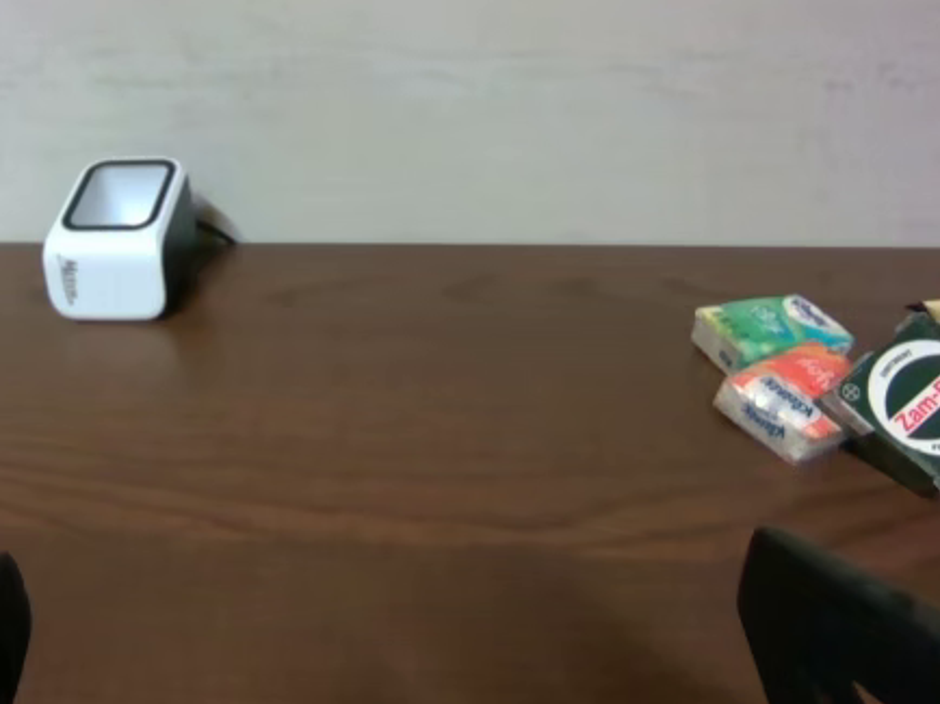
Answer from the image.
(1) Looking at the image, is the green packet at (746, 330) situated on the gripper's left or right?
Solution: Looks like right.
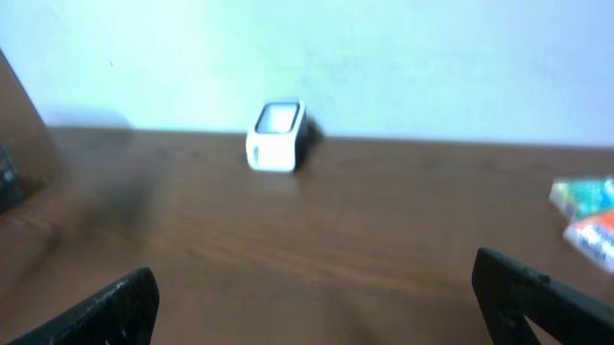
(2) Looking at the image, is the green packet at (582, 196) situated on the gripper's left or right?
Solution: Looks like right.
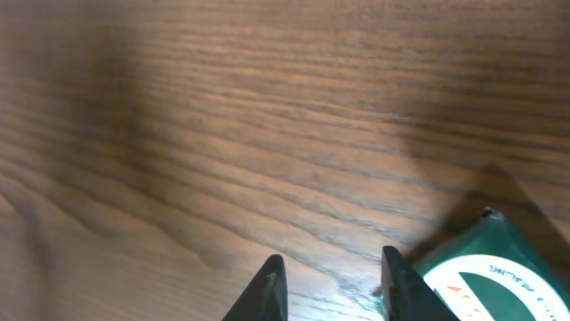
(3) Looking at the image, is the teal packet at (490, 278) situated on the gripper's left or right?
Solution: Looks like right.
